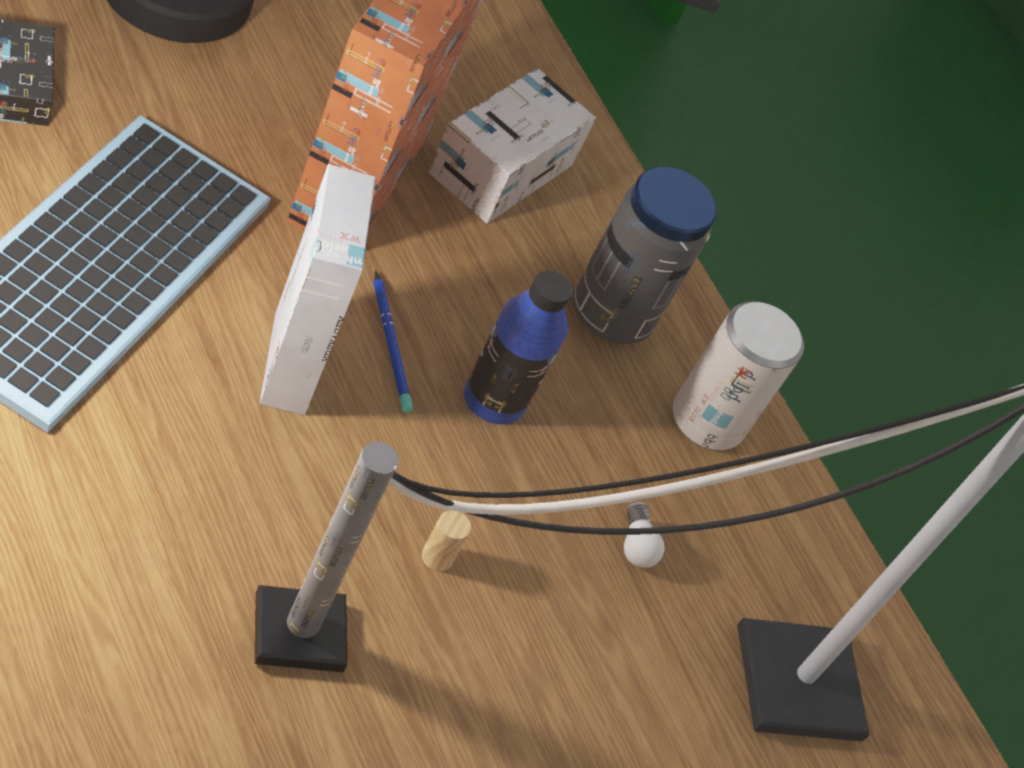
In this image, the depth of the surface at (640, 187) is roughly 4.9 feet.
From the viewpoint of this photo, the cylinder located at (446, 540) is 4.5 feet away.
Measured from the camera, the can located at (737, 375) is 4.9 feet away.
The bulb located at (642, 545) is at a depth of 4.7 feet.
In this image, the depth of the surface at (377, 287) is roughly 5.1 feet.
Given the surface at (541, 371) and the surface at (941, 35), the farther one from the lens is the surface at (941, 35).
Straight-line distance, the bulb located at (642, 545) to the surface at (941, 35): 7.9 feet.
